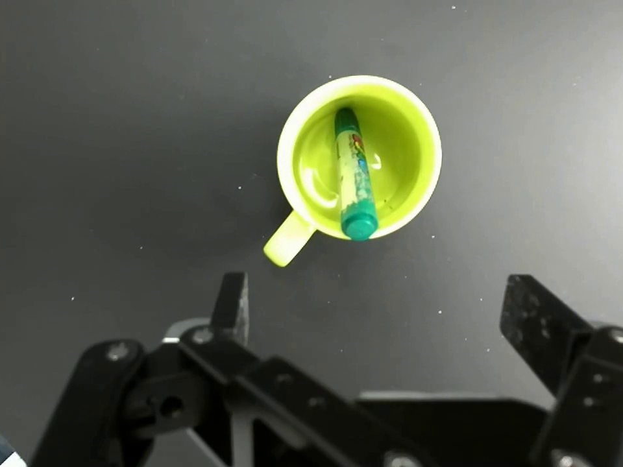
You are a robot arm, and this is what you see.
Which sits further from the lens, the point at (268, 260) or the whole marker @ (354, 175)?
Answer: From the camera's viewpoint, the farther of the whole marker @ (354, 175) and the point at (268, 260) is the point at (268, 260).
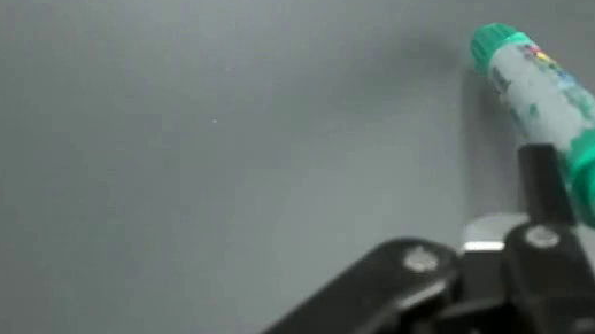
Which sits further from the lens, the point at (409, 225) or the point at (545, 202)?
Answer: From the camera's viewpoint, the farther of the point at (545, 202) and the point at (409, 225) is the point at (409, 225).
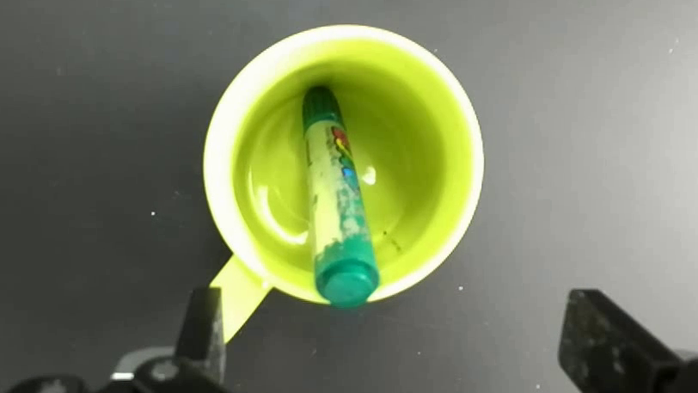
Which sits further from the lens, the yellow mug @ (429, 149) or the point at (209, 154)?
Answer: From the camera's viewpoint, the farther of the point at (209, 154) and the yellow mug @ (429, 149) is the yellow mug @ (429, 149).
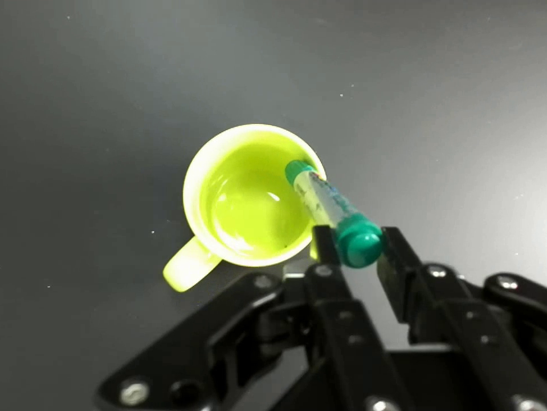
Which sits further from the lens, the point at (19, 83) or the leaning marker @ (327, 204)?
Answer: From the camera's viewpoint, the farther of the leaning marker @ (327, 204) and the point at (19, 83) is the point at (19, 83).
